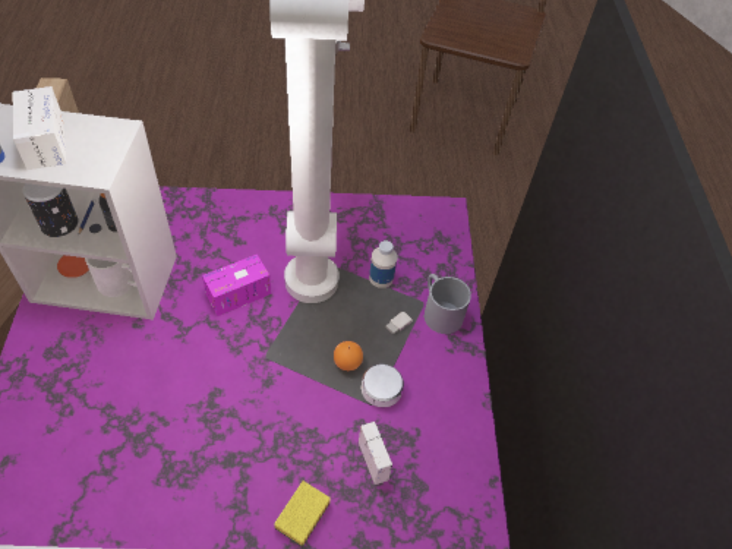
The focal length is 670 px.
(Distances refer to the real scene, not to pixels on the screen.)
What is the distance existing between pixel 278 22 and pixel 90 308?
84.9 cm

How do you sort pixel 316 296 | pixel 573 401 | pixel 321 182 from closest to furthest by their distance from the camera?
1. pixel 321 182
2. pixel 573 401
3. pixel 316 296

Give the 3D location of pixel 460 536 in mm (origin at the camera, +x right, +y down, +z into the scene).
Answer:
(170, 474, 1221)

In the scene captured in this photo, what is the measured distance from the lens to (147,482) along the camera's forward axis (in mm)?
1237

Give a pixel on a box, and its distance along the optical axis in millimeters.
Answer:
(237, 284), 1437 millimeters

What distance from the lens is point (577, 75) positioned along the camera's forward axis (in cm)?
141.7

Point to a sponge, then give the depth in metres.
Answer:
[302, 513], 1.199 metres

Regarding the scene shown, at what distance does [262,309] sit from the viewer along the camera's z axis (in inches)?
58.65

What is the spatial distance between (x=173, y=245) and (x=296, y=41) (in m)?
0.737

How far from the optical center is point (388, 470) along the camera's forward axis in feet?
4.035

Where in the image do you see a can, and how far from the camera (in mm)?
(382, 385), 1355 mm

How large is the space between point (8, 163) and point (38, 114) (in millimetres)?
107

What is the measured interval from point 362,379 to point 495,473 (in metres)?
0.312

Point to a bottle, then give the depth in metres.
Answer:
(382,265), 1.483 metres

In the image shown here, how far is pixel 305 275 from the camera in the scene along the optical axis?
1.469 metres

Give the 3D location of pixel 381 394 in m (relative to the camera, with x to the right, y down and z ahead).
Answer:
(0.030, 0.239, 1.343)

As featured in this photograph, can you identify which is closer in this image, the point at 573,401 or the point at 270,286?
the point at 573,401

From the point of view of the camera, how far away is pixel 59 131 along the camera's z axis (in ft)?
3.810

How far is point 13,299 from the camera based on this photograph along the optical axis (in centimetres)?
231.1

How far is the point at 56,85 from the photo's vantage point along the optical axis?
230.1 cm
